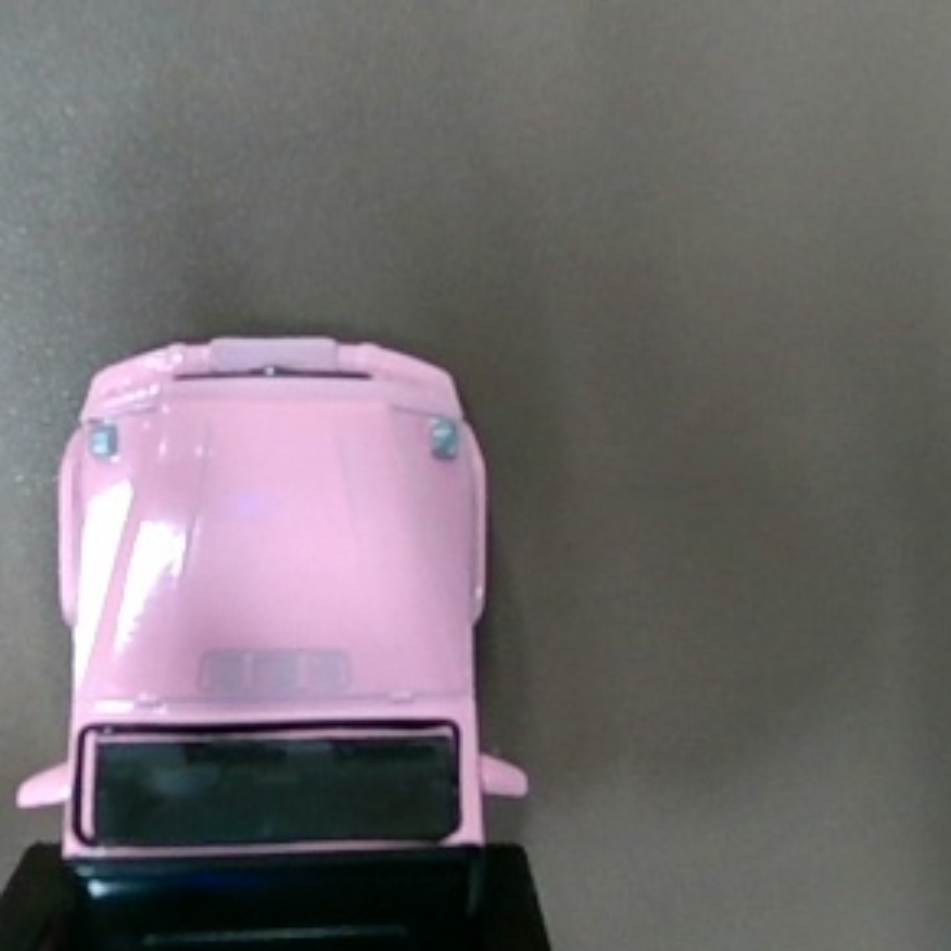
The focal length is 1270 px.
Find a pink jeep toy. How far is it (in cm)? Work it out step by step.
Pixel: (271, 499)
Edge pixels: (255, 339), (274, 850)
Size in pixels = √((274 − 255)² + (850 − 339)²) = 511 px
True size ≈ 5.8 cm
Depth = focal length × true size / size in pixels = 1270 × 5.8 / 511 = 14.4 cm
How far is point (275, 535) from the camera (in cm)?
13.9
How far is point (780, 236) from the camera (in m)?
0.174
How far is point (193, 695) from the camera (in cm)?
13.6
